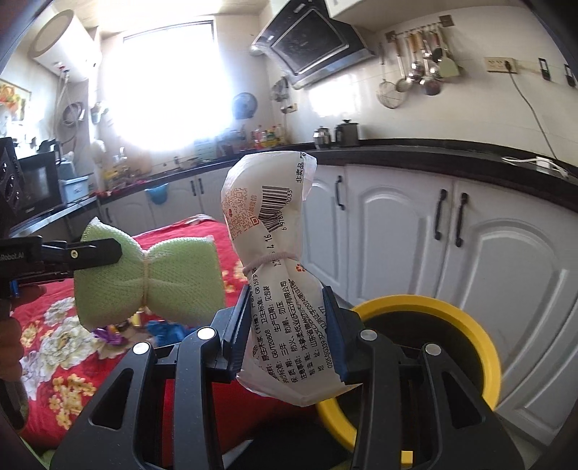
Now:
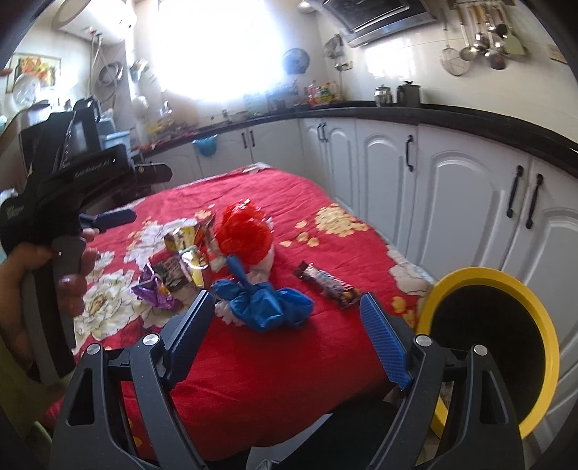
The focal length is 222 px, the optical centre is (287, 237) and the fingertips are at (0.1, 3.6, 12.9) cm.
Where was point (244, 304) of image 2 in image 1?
[164, 338]
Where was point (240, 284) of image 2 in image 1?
[164, 323]
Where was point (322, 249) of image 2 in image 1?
[237, 294]
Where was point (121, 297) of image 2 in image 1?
[82, 335]
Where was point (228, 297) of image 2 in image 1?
[155, 333]
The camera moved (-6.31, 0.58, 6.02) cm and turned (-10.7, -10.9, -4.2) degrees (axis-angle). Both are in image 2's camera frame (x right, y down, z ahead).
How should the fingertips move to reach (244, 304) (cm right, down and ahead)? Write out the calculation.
In image 1: (164, 338)
Lens distortion: too large to triangulate
Estimated depth ≈ 18.1 cm
Right of the camera ≈ -3.7 cm
Down from the camera ≈ 5.7 cm
Offset = (right, down, depth) − fingertips = (-3.7, 5.7, 18.1) − (0.1, 3.6, 12.9) = (-3.8, 2.1, 5.2) cm
If I closed now, would that point be between the fingertips? no
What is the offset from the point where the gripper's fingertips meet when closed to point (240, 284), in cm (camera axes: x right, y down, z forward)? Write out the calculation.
In image 1: (164, 323)
Lens distortion: too large to triangulate
Estimated depth ≈ 19.6 cm
Right of the camera ≈ -4.3 cm
Down from the camera ≈ 4.3 cm
Offset = (right, down, depth) − fingertips = (-4.3, 4.3, 19.6) − (0.1, 3.6, 12.9) = (-4.4, 0.7, 6.7) cm
If I closed now, would that point be between the fingertips? no
